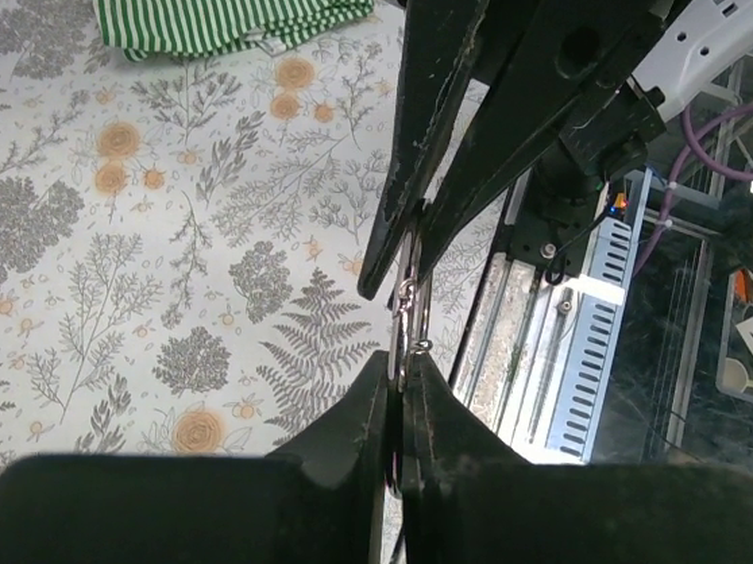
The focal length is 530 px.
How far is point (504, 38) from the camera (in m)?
0.109
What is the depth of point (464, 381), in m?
0.457
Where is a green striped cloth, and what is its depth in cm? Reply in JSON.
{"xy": [172, 10], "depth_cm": 51.8}
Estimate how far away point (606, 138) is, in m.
0.385
